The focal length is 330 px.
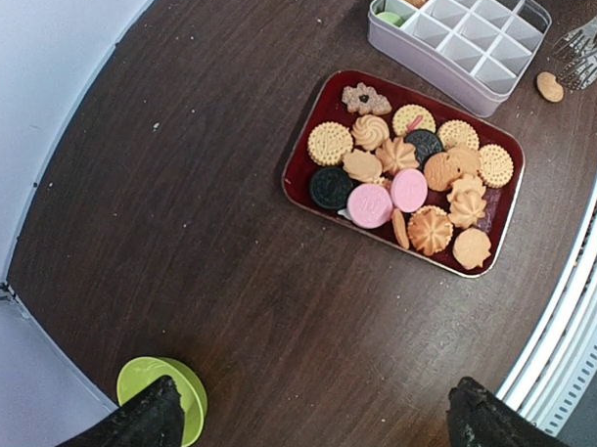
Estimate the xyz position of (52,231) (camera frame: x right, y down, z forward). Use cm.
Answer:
(-37.6, 1.0, 40.8)

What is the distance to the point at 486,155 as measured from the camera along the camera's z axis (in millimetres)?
312

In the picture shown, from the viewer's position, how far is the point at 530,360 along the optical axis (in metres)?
0.29

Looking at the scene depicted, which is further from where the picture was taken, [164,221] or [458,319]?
[164,221]

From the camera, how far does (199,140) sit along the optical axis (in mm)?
380

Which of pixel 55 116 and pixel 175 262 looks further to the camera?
pixel 55 116

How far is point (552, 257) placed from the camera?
30.1cm

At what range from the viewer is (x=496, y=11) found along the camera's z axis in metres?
0.29

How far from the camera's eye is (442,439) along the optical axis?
298 millimetres

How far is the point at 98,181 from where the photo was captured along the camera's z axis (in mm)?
400

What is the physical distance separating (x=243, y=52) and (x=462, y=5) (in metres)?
0.28

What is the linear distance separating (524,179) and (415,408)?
0.29 meters

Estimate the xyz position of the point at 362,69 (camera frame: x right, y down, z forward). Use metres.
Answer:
(0.075, -0.183, 0.358)

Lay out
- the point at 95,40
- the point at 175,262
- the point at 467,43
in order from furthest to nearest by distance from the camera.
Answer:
the point at 95,40
the point at 175,262
the point at 467,43

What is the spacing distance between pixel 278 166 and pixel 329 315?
170 millimetres

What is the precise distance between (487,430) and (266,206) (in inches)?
12.36

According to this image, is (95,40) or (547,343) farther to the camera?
(95,40)

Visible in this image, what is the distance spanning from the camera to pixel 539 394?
0.28 metres

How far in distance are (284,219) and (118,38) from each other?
0.42 metres

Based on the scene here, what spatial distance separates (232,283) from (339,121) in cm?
21.3

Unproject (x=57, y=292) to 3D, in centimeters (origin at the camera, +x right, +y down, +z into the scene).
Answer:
(-36.2, 10.1, 39.6)

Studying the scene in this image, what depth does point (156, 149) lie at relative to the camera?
0.39m

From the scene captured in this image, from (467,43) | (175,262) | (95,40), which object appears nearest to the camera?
(467,43)
